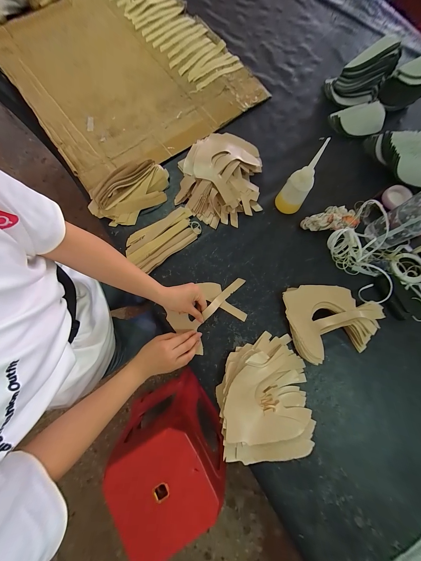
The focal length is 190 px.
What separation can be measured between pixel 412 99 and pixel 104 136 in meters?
0.919

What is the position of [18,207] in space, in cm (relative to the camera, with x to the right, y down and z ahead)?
(-23.7, -9.0, 23.6)

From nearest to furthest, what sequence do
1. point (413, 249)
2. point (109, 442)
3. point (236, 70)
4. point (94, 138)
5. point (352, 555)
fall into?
point (352, 555) → point (413, 249) → point (94, 138) → point (236, 70) → point (109, 442)

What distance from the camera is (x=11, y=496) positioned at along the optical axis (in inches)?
8.09

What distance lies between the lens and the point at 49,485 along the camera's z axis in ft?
0.805

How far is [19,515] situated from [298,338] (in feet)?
1.558

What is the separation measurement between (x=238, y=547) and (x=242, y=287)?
1303 millimetres

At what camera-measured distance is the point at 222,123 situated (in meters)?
0.569

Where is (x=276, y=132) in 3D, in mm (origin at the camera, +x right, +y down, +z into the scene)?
(200, -449, 582)

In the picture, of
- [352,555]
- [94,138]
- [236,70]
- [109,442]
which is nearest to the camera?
[352,555]

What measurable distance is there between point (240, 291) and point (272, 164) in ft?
1.292

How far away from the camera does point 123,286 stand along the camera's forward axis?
0.384 meters

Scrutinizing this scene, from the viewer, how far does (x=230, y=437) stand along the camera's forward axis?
0.379 metres

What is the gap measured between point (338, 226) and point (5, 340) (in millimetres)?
626

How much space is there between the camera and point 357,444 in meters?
0.405

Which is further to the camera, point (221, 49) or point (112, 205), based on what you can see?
point (221, 49)

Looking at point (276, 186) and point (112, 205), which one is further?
point (276, 186)

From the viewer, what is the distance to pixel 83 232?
33.7 cm

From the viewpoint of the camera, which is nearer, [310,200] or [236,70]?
[310,200]

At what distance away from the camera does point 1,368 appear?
0.172 meters

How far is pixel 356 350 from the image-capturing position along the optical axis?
0.445 metres

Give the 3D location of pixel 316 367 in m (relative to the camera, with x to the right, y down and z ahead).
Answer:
(0.243, 0.200, 0.439)

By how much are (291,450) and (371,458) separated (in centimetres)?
17.5
